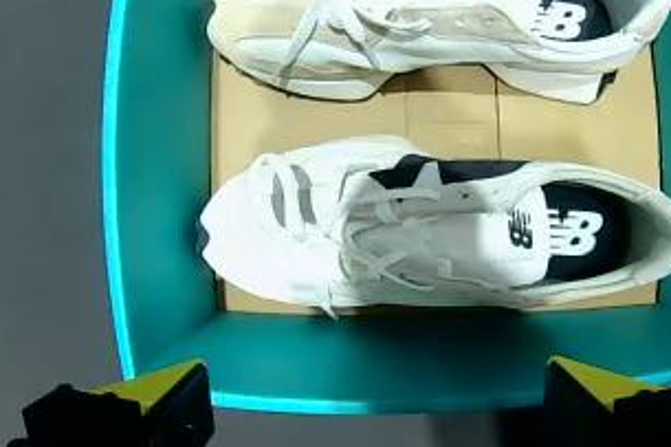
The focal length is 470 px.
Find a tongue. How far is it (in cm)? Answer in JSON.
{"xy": [491, 245], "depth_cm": 23.5}
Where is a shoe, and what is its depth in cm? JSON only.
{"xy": [315, 18], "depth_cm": 24.6}
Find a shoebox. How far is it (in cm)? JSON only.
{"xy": [183, 128], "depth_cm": 27.5}
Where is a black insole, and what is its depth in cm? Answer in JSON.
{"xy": [590, 216], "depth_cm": 28.2}
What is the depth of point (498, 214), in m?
0.236
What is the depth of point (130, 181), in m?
0.207
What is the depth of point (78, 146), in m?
0.332
